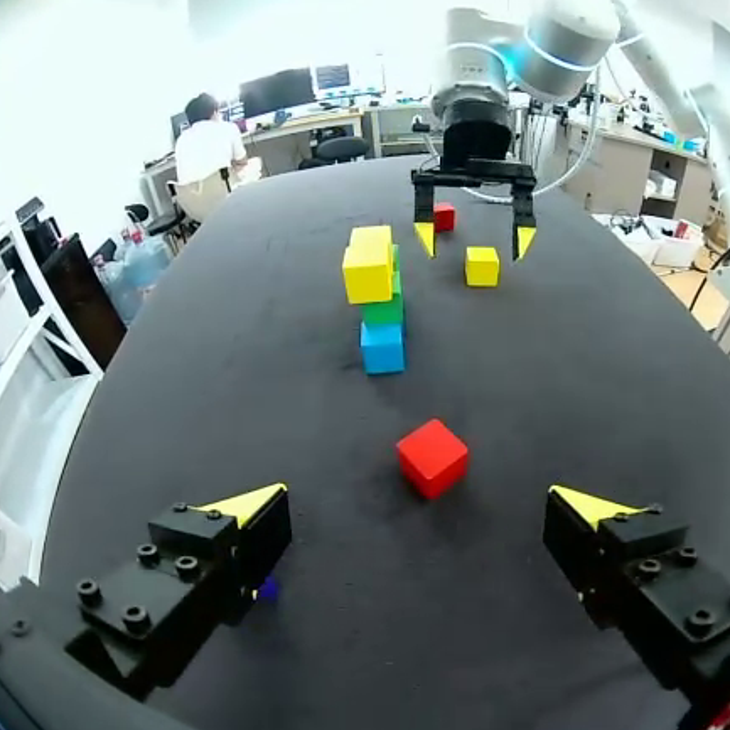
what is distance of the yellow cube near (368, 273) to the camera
22.8 centimeters.
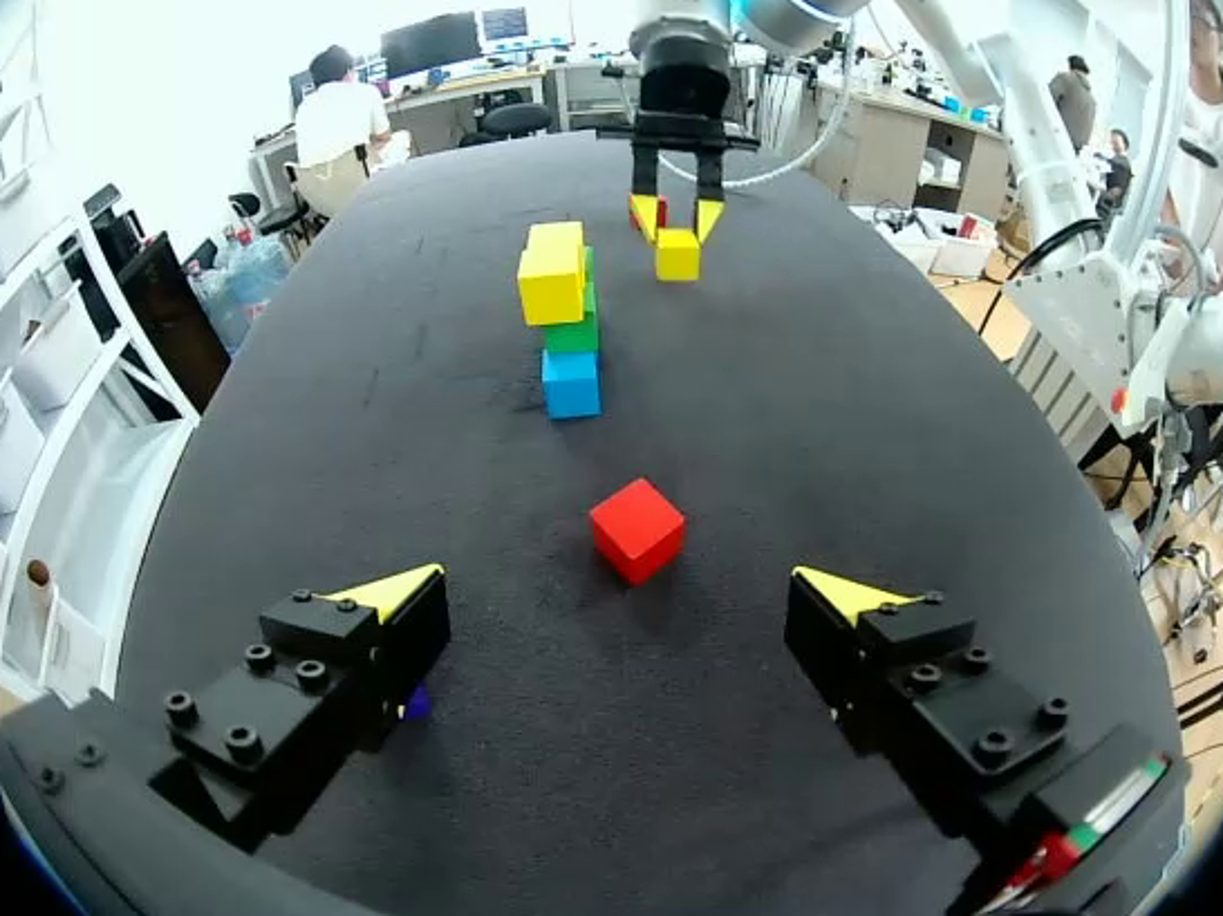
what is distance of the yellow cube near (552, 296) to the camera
23.2 centimeters.
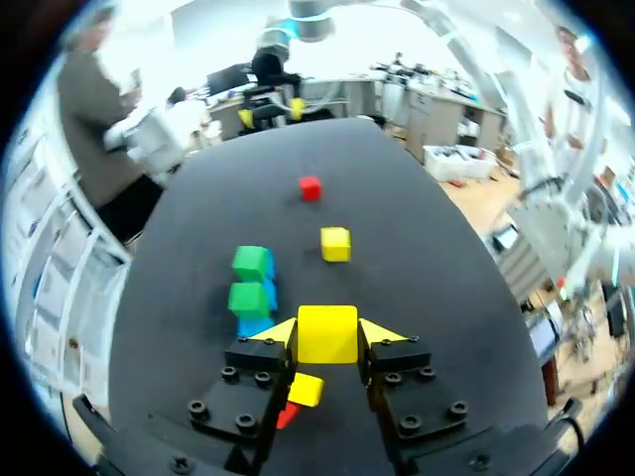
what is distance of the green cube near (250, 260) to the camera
21.6 centimeters.
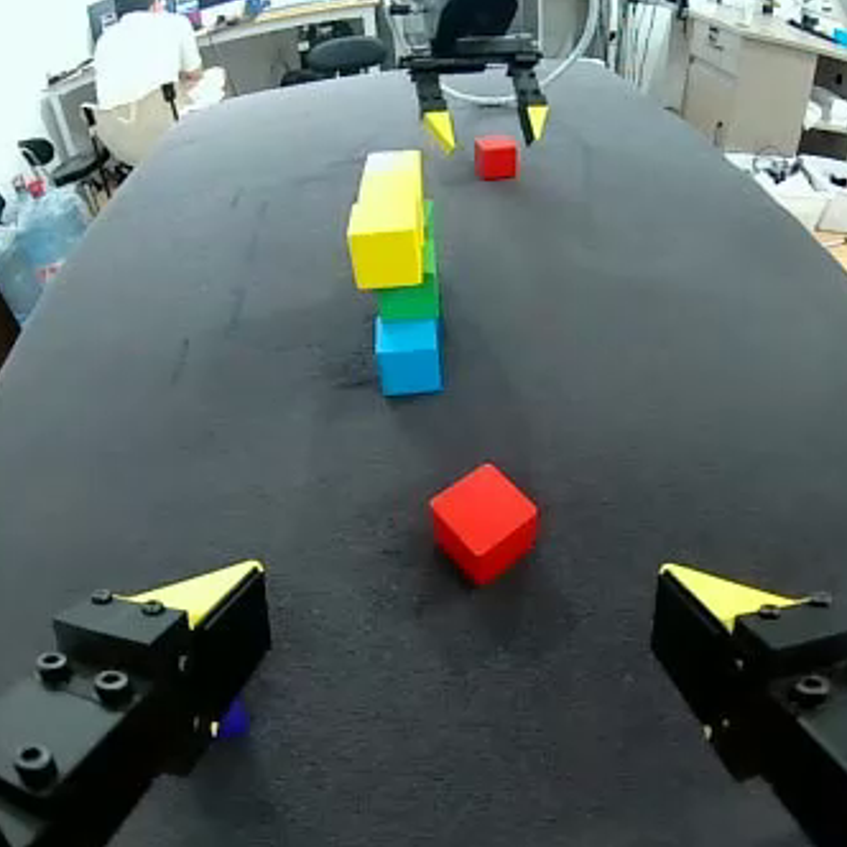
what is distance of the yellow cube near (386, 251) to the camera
23.0 centimeters.
